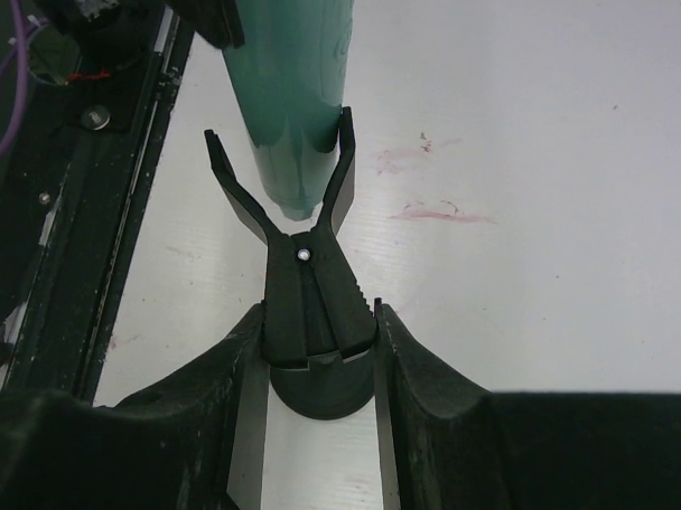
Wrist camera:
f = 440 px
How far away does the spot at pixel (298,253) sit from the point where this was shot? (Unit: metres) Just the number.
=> 0.137
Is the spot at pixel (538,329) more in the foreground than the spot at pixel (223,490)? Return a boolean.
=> false
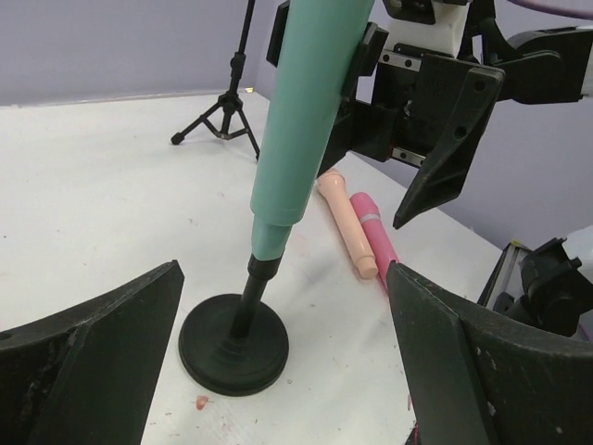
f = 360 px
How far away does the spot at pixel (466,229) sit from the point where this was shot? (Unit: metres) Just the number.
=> 0.732
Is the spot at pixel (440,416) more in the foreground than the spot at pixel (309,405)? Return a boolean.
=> true
